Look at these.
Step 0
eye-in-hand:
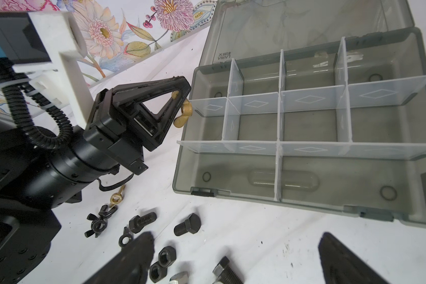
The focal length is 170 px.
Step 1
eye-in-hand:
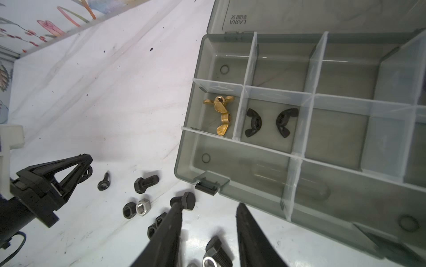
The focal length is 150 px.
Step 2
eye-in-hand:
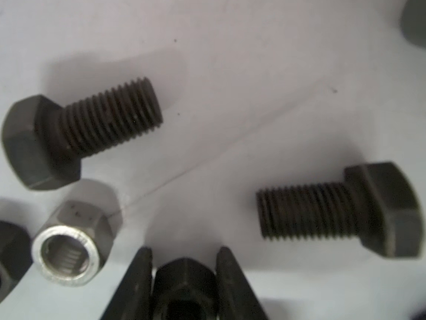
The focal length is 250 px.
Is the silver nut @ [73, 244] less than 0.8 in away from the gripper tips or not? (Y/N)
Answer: N
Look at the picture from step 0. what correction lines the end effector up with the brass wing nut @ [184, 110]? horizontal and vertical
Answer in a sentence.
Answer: Translate 2.6 in left and 1.2 in up.
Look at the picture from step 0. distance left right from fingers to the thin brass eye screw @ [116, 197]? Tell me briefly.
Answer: 9.3 in left, more or less.
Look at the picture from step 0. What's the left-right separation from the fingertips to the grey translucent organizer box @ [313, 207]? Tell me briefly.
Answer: Maybe 3.3 in right.
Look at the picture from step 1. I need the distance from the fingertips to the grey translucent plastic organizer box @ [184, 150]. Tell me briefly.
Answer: 5.3 in.
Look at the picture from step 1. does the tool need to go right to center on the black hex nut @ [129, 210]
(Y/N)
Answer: N
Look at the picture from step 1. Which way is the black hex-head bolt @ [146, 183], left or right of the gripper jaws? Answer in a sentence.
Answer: I'm going with left.
